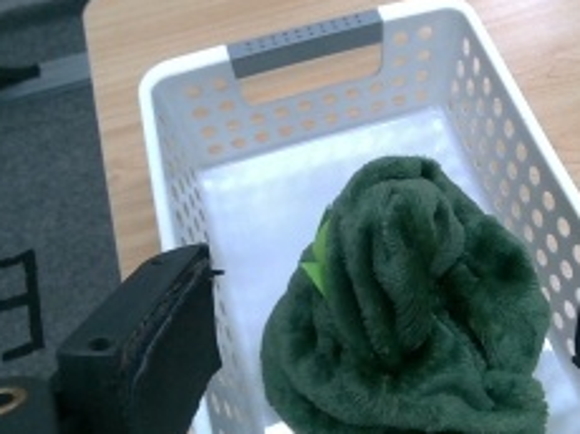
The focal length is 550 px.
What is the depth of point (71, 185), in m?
1.028
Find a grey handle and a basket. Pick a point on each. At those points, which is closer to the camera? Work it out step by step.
Grey handle: pixel (261, 54), depth ≈ 27.3 cm
Basket: pixel (253, 162), depth ≈ 32.7 cm
Compare the depths: 27.3 < 32.7
Answer: grey handle
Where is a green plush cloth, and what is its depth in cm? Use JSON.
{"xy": [409, 321], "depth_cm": 19.6}
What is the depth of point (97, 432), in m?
0.067
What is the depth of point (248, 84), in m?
0.330
